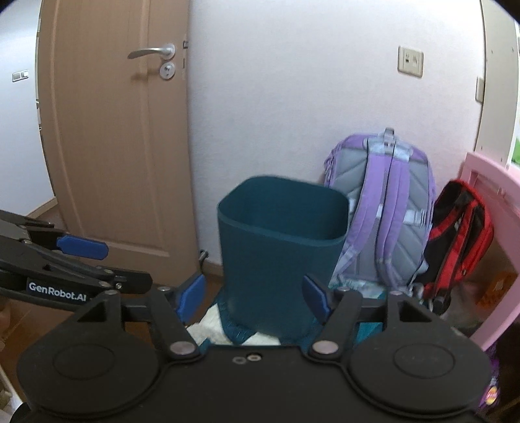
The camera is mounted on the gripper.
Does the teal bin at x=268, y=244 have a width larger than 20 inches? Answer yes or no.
No

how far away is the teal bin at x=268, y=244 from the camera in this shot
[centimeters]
That's 35 centimeters.

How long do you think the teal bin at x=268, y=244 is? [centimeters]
It comes to about 34 centimeters.

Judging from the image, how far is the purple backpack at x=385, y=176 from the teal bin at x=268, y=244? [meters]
Around 0.43 meters, point to point.

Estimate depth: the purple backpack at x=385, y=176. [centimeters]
It's 58 centimeters away.

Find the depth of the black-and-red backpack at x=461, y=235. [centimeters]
The black-and-red backpack at x=461, y=235 sits about 47 centimeters away.

